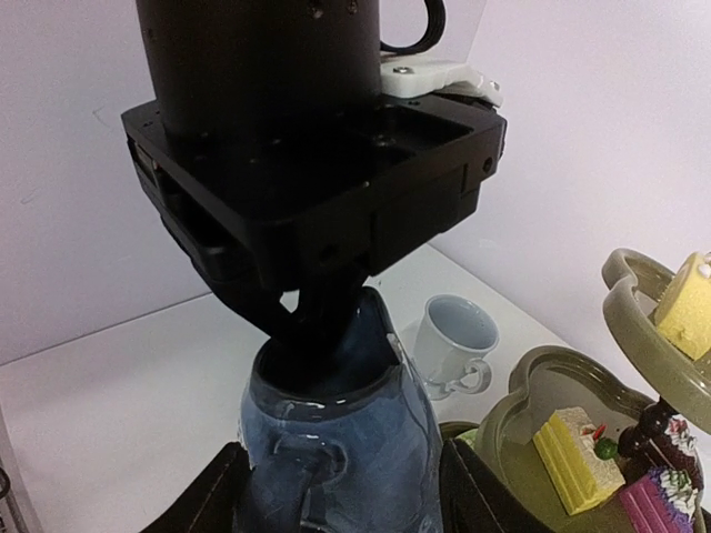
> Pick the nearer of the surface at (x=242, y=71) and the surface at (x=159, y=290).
The surface at (x=242, y=71)
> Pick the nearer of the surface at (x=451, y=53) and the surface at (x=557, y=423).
The surface at (x=557, y=423)
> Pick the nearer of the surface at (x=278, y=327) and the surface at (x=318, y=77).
The surface at (x=318, y=77)
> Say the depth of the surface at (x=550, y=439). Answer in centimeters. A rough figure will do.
21 cm
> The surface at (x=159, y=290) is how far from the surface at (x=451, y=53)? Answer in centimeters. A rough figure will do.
58 cm
